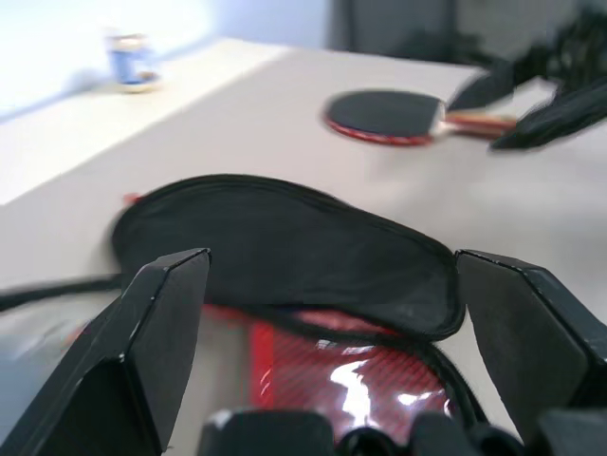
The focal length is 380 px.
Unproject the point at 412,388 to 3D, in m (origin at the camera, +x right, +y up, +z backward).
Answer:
(0.061, -0.088, -0.206)

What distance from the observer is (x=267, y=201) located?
0.358m

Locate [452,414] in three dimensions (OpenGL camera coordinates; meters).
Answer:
(0.080, -0.099, -0.197)

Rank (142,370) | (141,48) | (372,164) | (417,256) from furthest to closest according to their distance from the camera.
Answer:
(141,48), (372,164), (417,256), (142,370)

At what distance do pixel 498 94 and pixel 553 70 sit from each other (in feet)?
0.125

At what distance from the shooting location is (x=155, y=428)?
6.5 centimetres

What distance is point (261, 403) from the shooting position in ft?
0.630

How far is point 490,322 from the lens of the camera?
8.6 cm

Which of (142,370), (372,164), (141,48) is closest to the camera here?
(142,370)

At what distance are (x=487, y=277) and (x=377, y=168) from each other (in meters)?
0.346

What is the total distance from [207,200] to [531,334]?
321 mm

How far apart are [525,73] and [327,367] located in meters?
0.256

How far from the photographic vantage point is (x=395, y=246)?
0.303 m

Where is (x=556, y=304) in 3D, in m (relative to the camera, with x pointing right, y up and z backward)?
(0.046, -0.014, -0.067)

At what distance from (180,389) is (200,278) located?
29 millimetres

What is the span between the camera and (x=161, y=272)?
0.250 ft

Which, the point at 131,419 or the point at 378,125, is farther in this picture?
the point at 378,125

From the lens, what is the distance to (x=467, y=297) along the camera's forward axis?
9.9 centimetres

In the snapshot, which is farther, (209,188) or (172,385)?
(209,188)

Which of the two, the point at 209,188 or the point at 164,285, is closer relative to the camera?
the point at 164,285

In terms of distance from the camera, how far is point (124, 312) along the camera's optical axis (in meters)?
0.065

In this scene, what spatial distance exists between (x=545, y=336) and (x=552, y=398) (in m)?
0.010

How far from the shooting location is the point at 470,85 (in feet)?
0.985
